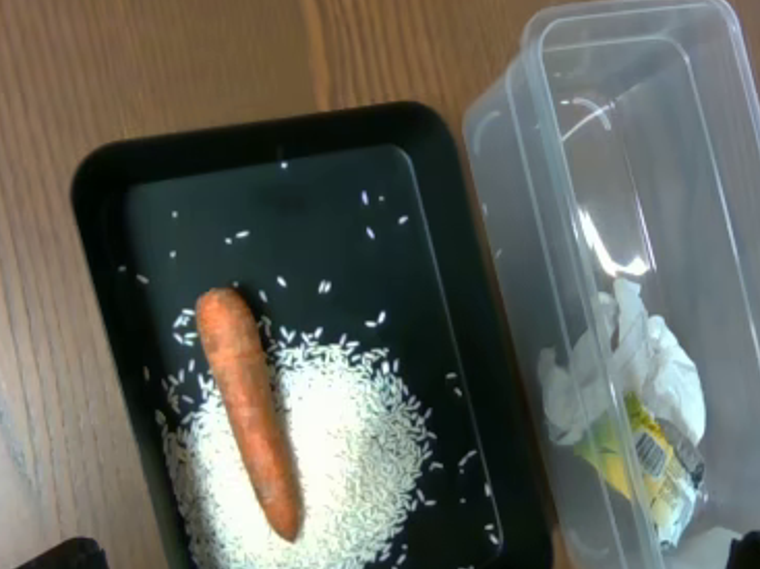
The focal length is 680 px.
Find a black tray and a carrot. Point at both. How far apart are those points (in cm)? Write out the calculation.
Black tray: pixel (268, 178), depth ~ 35.5 cm
Carrot: pixel (226, 323), depth ~ 31.9 cm
Gap across the image ~ 7.8 cm
Depth gap = 35.5 - 31.9 = 3.6 cm
Total distance = sqrt(gap across the image**2 + depth gap**2) = sqrt(7.8**2 + 3.6**2) = 8.6 cm
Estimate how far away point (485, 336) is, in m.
0.38
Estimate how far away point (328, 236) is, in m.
0.37
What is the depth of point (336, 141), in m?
0.36
